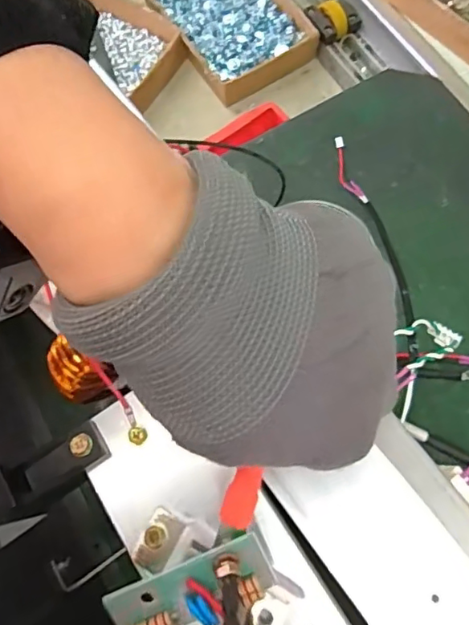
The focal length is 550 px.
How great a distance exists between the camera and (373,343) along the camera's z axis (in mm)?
171

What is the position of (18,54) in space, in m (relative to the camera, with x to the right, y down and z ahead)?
(-0.052, -0.062, 0.126)

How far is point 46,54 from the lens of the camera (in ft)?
0.430

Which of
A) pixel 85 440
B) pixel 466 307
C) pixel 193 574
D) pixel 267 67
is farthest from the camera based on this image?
pixel 267 67

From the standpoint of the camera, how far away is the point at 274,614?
24.9 centimetres

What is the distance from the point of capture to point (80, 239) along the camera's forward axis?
0.127 meters

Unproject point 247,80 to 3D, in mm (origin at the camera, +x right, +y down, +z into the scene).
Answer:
(16, -279, 620)

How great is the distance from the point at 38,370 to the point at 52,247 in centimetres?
35.7

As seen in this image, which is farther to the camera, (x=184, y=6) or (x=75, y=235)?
(x=184, y=6)

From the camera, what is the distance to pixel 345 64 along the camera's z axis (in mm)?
645

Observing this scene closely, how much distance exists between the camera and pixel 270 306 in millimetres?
147

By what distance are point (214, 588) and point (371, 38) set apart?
0.614 m

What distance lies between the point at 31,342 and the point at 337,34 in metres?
0.501

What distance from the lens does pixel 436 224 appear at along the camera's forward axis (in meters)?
0.511

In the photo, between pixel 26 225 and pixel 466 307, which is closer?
pixel 26 225

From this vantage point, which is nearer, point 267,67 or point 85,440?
point 85,440

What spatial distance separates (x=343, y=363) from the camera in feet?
0.528

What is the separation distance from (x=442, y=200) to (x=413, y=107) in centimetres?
10.4

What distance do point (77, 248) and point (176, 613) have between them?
0.179 meters

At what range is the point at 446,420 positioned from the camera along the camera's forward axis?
46.8 centimetres

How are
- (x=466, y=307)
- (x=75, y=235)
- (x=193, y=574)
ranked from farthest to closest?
(x=466, y=307) → (x=193, y=574) → (x=75, y=235)

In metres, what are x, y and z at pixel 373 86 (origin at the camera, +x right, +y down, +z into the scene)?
(0.149, -0.242, 0.549)

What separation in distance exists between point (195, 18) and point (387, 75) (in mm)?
268
